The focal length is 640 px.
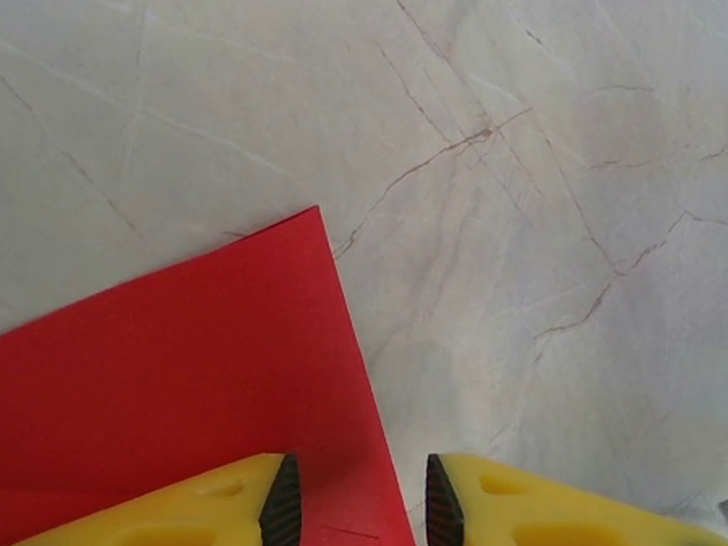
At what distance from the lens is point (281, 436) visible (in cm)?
9.4

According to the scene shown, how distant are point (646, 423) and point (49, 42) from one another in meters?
0.161

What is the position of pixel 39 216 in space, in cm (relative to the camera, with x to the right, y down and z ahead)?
(-3.7, -0.6, 7.1)

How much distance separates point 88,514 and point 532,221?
0.306 feet

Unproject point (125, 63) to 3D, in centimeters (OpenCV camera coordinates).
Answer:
(-2.9, -2.5, 7.5)

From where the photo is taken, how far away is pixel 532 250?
0.424 ft

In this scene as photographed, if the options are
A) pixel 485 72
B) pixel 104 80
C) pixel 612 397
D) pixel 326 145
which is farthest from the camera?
pixel 612 397

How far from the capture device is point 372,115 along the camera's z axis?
0.100 m

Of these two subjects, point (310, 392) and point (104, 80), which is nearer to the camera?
point (104, 80)

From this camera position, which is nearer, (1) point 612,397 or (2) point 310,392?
(2) point 310,392

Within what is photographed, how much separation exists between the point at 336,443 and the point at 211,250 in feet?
0.125

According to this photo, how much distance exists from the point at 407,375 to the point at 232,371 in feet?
0.115

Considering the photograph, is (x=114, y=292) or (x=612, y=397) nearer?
(x=114, y=292)

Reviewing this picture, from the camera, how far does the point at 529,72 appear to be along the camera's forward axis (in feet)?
0.403

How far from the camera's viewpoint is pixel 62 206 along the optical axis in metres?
0.073

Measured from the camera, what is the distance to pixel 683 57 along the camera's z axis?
0.161m

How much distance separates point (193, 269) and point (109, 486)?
0.029 metres

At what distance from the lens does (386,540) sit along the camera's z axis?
114 millimetres

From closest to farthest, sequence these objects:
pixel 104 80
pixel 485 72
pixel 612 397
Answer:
pixel 104 80, pixel 485 72, pixel 612 397

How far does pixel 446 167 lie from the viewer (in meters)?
0.111

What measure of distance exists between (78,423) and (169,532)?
0.055 feet

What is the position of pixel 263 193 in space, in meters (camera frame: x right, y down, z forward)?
(-0.014, -0.011, 0.089)

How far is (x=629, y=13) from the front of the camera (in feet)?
0.470
